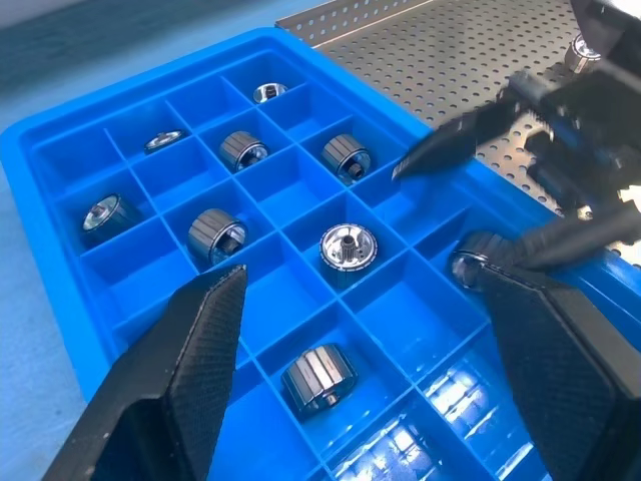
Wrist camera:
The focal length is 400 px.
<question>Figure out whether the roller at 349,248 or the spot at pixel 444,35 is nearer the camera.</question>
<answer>roller at 349,248</answer>
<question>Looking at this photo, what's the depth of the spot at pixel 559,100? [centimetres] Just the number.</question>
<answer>16.7</answer>
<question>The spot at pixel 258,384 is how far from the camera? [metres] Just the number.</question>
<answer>0.202</answer>
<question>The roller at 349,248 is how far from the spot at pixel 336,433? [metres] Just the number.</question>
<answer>0.098</answer>
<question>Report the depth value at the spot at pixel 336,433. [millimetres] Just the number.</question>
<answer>192</answer>
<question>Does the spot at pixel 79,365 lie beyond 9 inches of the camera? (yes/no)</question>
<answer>no</answer>
